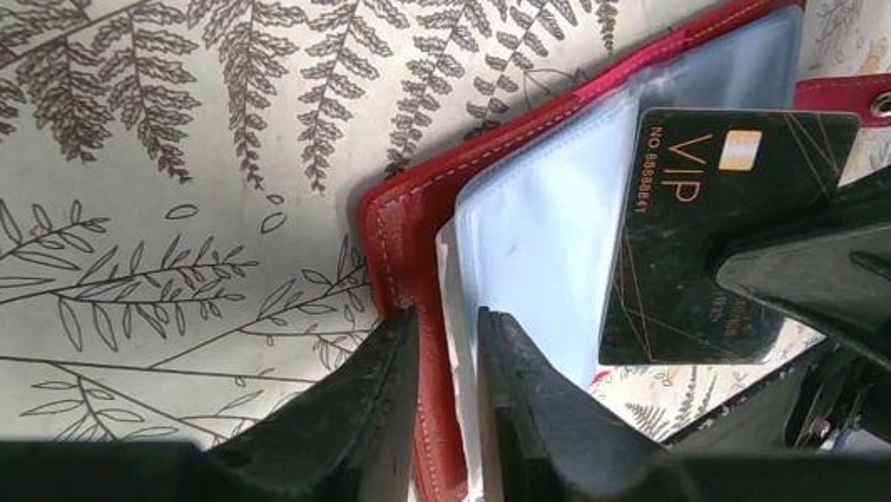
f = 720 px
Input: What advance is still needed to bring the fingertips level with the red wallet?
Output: 0.014 m
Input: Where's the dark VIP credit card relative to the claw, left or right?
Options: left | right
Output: right
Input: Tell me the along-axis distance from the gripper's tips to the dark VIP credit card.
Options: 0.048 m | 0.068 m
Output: 0.048 m
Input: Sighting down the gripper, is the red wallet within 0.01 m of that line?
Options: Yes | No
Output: No
